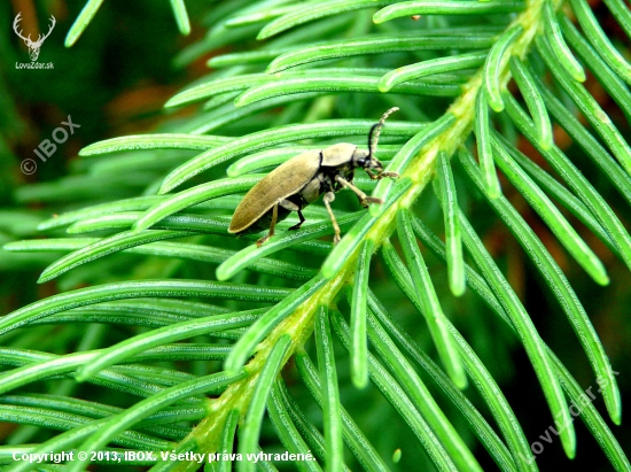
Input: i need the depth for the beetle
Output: about 62 millimeters
